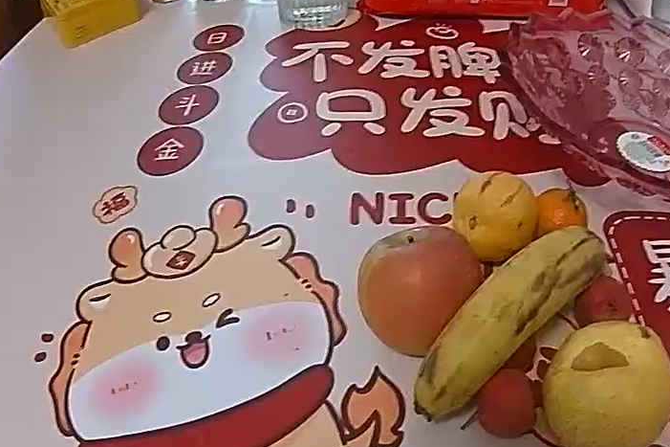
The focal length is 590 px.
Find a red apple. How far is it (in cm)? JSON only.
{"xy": [417, 285], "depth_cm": 29.6}
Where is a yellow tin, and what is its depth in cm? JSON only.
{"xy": [85, 2], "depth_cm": 55.6}
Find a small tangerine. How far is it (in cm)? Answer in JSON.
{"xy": [561, 207], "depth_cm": 36.3}
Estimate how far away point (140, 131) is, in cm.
45.8
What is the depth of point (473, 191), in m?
0.345
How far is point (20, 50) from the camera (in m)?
0.583
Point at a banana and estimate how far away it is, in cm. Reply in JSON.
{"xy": [512, 305], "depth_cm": 27.9}
